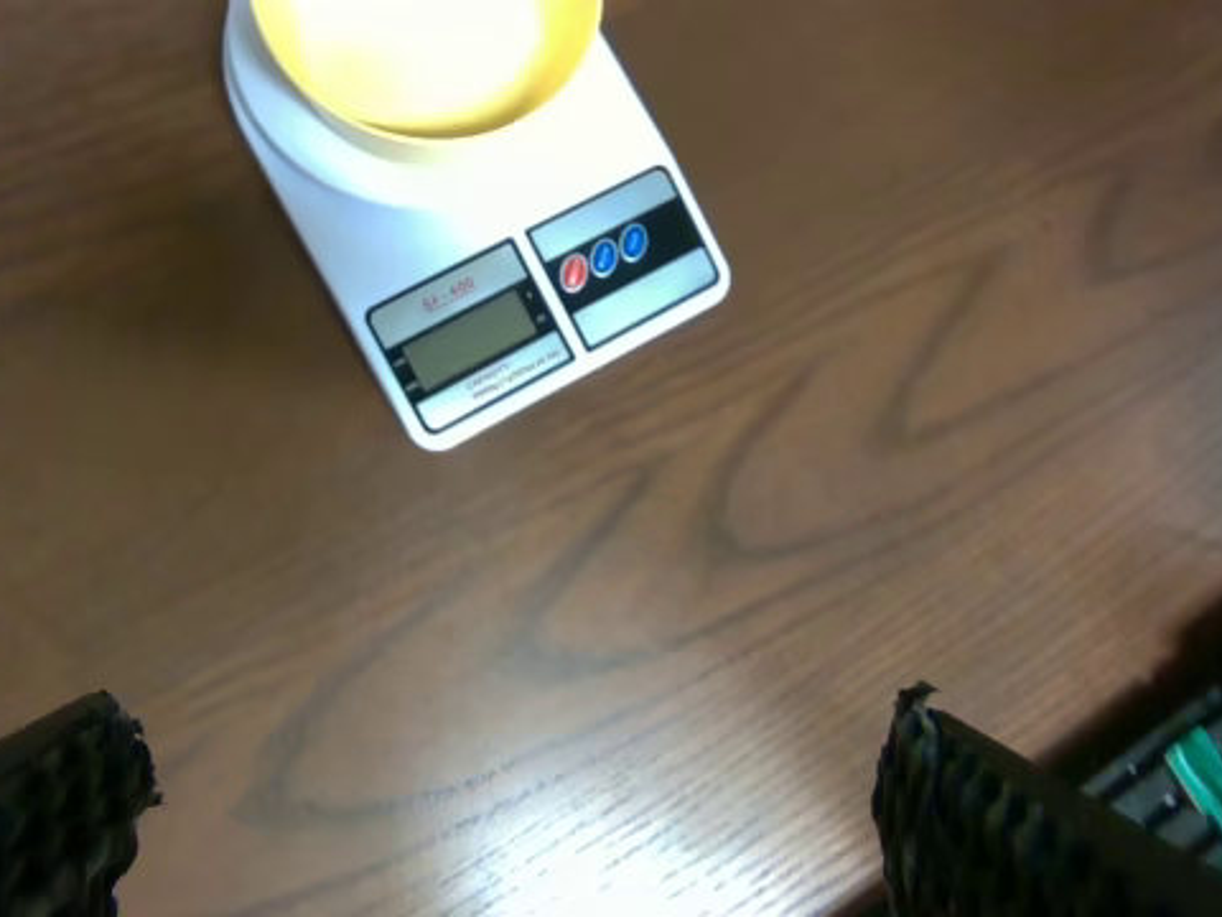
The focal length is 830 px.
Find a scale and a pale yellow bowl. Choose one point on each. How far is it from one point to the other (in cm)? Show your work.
Scale: at (518, 255), depth ≈ 33.3 cm
Pale yellow bowl: at (426, 72), depth ≈ 31.8 cm
Offset across the image ≈ 7.6 cm
Depth offset = 33.3 - 31.8 = 1.5 cm
Straight-line distance = √(offset across the image² + depth offset²) = √(7.6² + 1.5²) = 7.7 cm
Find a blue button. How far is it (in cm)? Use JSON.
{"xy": [635, 238], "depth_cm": 34.3}
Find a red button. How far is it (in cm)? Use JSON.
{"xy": [574, 276], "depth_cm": 33.8}
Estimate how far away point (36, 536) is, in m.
0.317
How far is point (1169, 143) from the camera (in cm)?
40.5
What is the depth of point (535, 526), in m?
0.342
